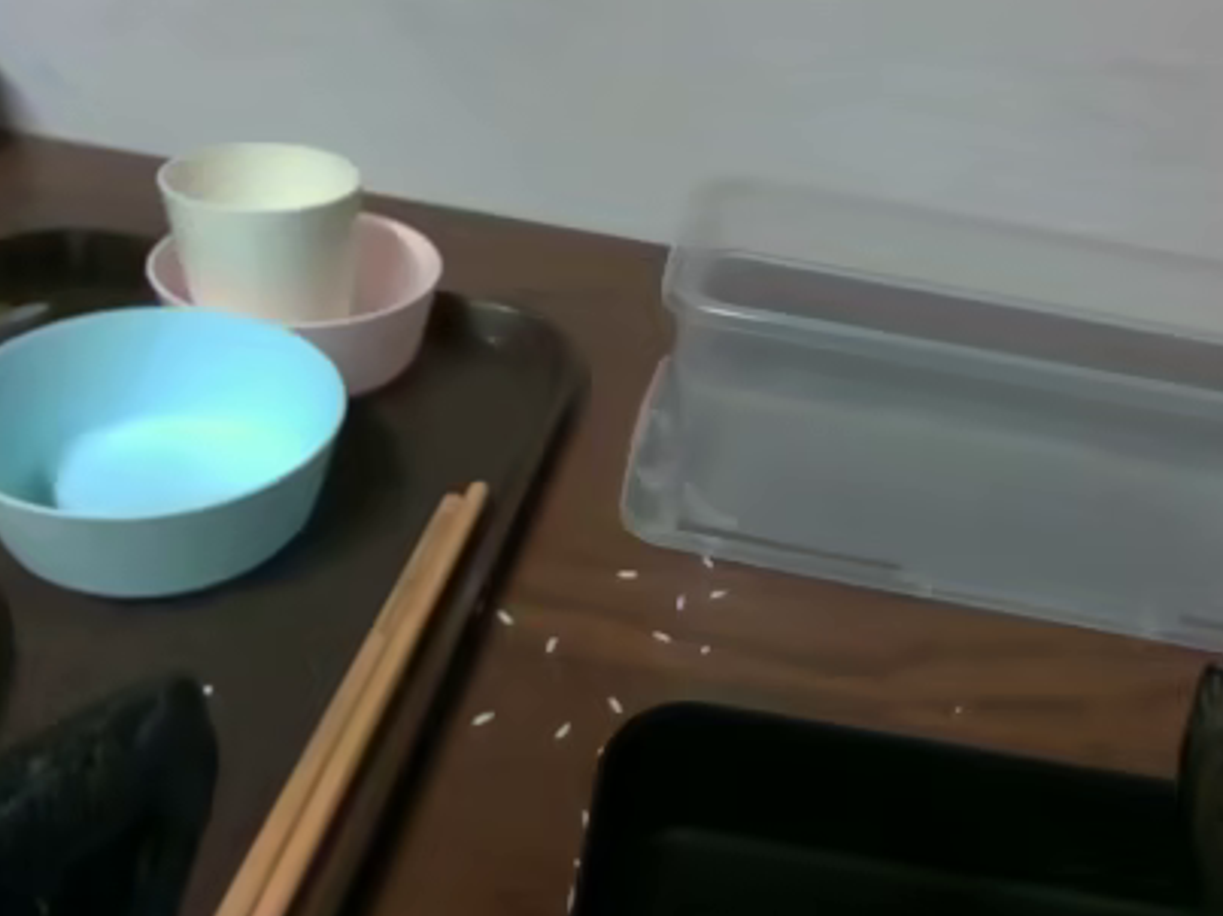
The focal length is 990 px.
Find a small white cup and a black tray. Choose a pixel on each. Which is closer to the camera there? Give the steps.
Small white cup: pixel (247, 265), depth ~ 37.4 cm
Black tray: pixel (462, 426), depth ~ 41.6 cm
Comparison: 37.4 < 41.6
Answer: small white cup
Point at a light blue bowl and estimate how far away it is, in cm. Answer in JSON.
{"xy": [138, 426], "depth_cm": 35.9}
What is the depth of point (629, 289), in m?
0.557
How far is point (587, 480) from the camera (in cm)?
40.1
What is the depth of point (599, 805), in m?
0.253
